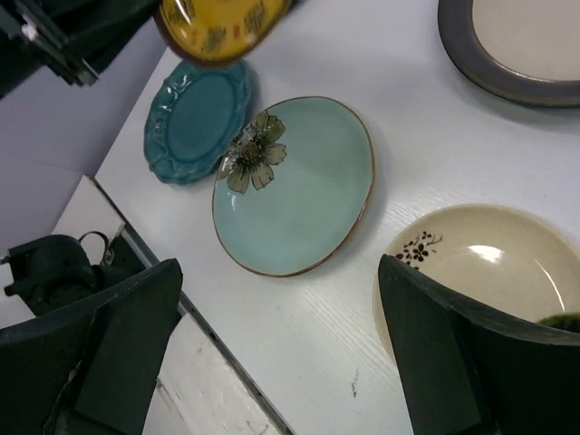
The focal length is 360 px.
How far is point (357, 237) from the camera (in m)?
0.340
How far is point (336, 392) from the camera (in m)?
0.316
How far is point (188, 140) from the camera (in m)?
0.504
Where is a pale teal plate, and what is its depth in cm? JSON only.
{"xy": [294, 180], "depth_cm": 38.8}
